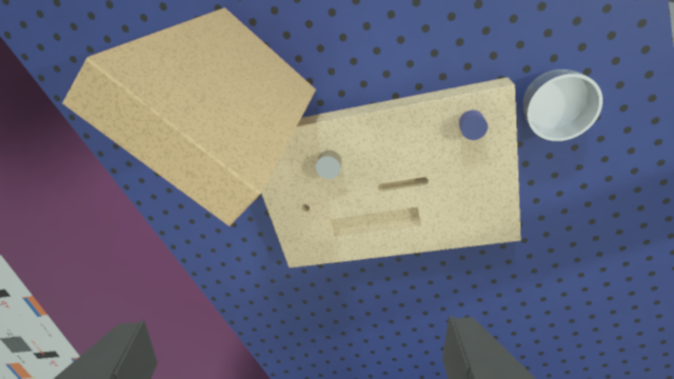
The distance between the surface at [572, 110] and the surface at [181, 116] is 257 millimetres.
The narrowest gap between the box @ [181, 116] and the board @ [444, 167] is 5 millimetres.
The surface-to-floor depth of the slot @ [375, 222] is 7 millimetres.
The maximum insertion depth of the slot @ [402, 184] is 9 millimetres.
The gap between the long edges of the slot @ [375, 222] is 18 millimetres.
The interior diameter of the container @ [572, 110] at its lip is 42 millimetres.
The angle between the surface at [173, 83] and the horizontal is 90 deg.
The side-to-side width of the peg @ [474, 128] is 17 millimetres.
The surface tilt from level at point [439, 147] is 0 deg.
